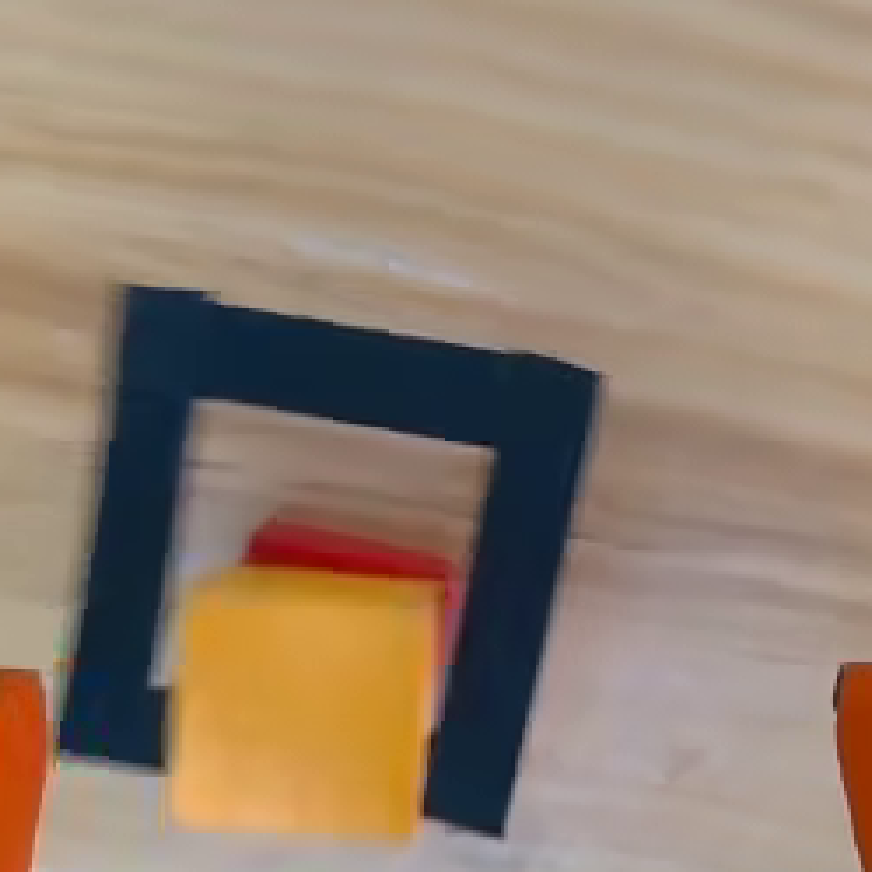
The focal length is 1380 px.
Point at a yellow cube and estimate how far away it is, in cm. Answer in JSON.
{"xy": [306, 670], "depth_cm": 21.6}
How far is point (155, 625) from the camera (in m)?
0.298
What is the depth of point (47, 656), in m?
0.300
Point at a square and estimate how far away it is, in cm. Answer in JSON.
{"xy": [190, 348], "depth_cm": 28.8}
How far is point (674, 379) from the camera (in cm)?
28.5
